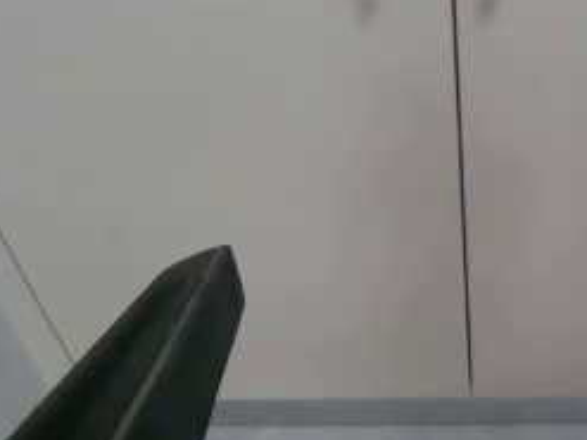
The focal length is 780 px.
For this image, determine the depth of the double cabinet doors seen at [464, 103].
(A) 0.803 m
(B) 0.547 m
-> B
Is the distance from the camera to pixel [13, 231] greater than the distance to pixel [243, 98]?
(A) Yes
(B) No
-> A
What depth does the camera see pixel [127, 77] at?
(A) 0.150 m
(B) 1.171 m
(C) 0.298 m
(D) 0.591 m
-> D
distance camera pixel [131, 243]
(A) 0.696 m
(B) 0.209 m
(C) 1.268 m
(D) 0.382 m
-> A
What's the camera depth reading for pixel [493, 67]?
(A) 0.525 m
(B) 0.244 m
-> A
